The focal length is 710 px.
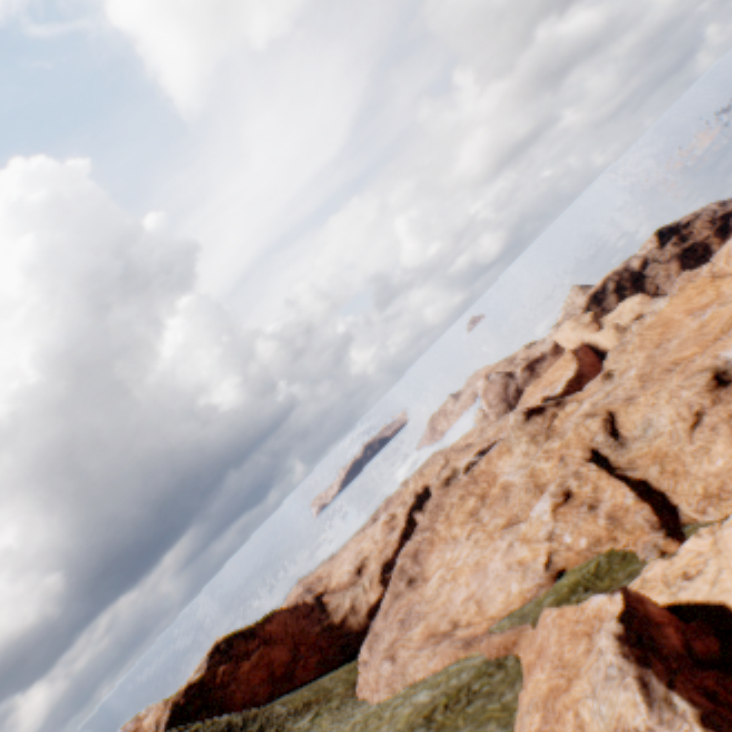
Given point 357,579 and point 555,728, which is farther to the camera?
point 357,579

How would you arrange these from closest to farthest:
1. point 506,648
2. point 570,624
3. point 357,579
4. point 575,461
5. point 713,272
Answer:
point 570,624, point 506,648, point 575,461, point 713,272, point 357,579

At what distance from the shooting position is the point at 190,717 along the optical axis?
58.7 metres

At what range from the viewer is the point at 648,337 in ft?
190

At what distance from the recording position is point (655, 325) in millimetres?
58564

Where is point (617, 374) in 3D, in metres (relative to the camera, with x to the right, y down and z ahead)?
(19.14, 0.20, 60.03)

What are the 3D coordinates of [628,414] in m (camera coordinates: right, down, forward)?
(16.00, 2.65, 48.49)

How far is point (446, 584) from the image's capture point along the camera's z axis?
50.8 metres

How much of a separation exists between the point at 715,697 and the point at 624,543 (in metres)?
18.4

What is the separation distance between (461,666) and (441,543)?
25.8 metres

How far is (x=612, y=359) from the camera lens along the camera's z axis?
70.4 metres

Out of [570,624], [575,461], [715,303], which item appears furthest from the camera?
[715,303]

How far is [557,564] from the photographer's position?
42.6 metres

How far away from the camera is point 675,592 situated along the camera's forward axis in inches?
1157

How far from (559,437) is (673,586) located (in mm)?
23241

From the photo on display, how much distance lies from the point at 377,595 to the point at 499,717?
46.6 meters

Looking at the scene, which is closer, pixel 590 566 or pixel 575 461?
pixel 590 566

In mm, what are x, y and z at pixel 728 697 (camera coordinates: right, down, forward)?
(9033, 8293, 21140)

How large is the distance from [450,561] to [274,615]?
75.2 ft

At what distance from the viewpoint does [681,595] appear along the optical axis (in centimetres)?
2896

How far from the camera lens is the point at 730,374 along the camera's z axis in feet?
135

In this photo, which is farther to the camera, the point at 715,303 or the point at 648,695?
the point at 715,303

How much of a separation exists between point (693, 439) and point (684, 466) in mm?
1604
